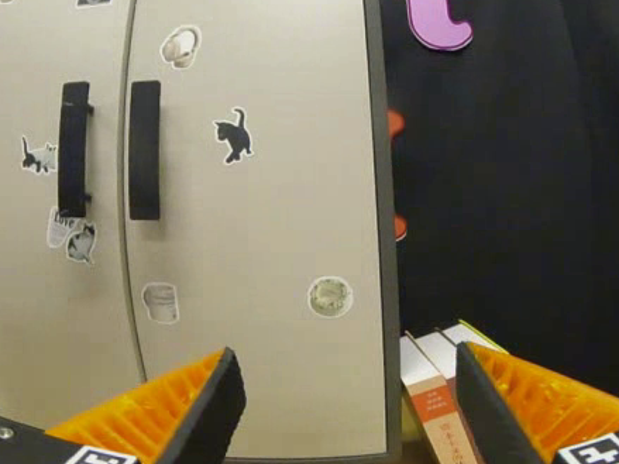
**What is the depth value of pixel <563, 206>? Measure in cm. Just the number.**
88.7

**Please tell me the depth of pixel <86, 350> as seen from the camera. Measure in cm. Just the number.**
44.5

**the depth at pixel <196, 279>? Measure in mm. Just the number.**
432

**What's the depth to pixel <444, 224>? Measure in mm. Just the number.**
930

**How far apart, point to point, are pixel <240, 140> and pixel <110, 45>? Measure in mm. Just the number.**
187

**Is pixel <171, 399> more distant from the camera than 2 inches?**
yes

